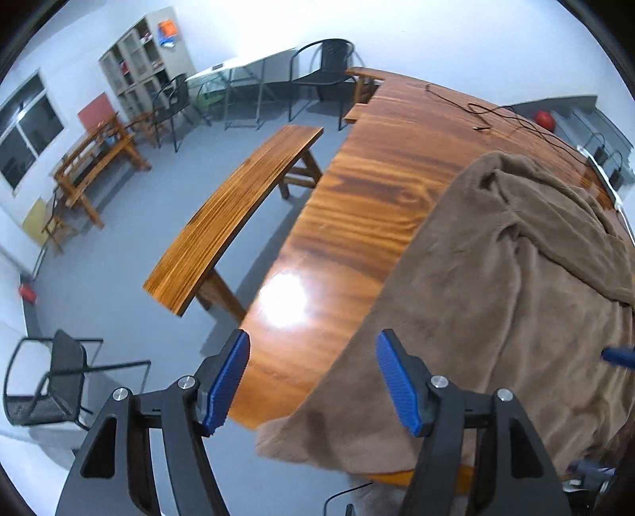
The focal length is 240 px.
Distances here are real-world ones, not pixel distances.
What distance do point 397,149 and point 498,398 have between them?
1.378 feet

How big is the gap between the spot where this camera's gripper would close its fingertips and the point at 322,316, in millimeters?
123

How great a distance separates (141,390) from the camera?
3.060ft

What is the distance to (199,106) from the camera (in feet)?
7.420

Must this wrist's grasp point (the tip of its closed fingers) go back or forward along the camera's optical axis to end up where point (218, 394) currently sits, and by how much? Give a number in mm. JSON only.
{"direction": "back", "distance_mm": 58}

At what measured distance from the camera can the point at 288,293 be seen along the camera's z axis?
0.271 meters

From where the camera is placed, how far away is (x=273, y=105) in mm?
2206

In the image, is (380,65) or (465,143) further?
(380,65)

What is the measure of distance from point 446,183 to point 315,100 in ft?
8.114

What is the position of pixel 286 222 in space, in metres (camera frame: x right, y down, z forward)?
(-0.142, -0.265, 1.311)

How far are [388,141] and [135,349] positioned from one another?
58.01 inches

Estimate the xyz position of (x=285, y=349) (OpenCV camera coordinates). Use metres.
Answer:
(-0.028, 0.081, 0.240)

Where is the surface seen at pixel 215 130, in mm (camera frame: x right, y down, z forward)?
(-1015, -1467, 2103)

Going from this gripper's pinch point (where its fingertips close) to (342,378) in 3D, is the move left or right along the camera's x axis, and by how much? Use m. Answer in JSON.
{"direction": "right", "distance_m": 0.026}

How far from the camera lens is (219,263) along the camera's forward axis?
1.238 meters

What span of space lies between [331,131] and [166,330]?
6.009 ft

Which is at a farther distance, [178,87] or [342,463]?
[178,87]

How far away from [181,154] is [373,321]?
252.0 cm

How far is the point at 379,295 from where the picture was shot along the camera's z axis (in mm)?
250

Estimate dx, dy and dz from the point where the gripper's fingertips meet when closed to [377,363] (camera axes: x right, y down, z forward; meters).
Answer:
(0.059, 0.051, 0.077)

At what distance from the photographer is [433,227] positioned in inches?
11.05

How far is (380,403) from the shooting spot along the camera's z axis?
0.183 metres

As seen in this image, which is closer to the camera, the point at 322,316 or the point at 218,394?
the point at 218,394

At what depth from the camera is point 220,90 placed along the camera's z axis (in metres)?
2.212

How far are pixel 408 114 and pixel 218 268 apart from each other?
111.4cm

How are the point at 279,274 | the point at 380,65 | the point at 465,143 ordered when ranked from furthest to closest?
1. the point at 380,65
2. the point at 465,143
3. the point at 279,274

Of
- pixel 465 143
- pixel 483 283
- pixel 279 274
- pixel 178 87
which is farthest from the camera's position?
pixel 178 87
